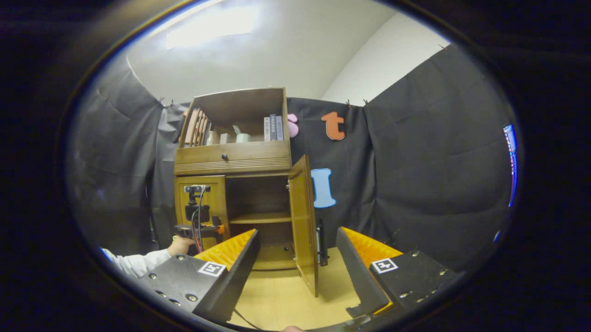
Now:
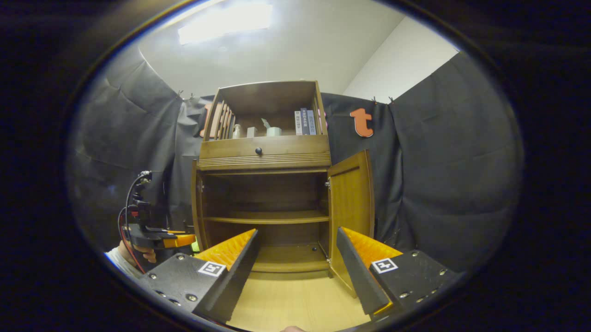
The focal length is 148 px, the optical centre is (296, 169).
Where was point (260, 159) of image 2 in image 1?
[227, 164]
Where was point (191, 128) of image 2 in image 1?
[171, 135]
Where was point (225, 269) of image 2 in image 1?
on the gripper
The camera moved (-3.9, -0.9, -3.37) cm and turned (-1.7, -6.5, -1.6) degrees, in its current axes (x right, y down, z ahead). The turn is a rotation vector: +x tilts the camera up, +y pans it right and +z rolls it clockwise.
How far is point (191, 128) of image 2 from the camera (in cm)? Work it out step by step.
In image 1: (171, 135)
Lens distortion: too large to triangulate
Depth by eye ~ 73.9 cm
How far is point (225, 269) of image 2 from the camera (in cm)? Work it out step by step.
In image 1: it moves with the camera, so can't triangulate
Depth by eye ~ 6.4 cm
